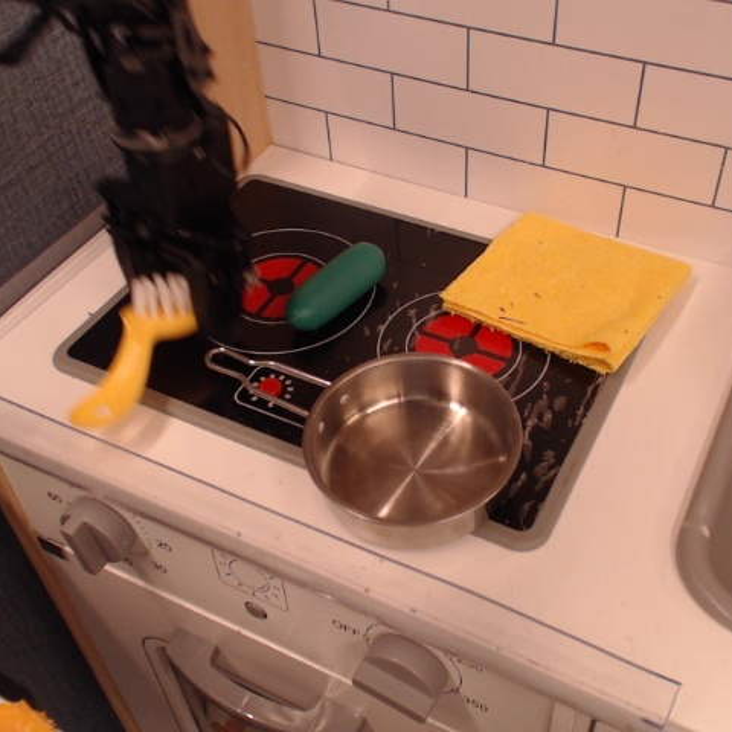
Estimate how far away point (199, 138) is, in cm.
44.0
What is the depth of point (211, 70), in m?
0.44
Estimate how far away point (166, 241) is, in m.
0.47
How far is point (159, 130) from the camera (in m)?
0.42
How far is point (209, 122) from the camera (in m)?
0.44
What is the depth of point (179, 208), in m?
0.45
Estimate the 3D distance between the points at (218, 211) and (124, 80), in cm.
7.7
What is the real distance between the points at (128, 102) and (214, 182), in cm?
6.0
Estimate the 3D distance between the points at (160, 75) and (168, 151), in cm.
3.6
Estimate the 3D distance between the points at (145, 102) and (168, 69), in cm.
1.8
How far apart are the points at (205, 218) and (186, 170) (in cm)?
2.5
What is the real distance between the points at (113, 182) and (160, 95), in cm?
8.6
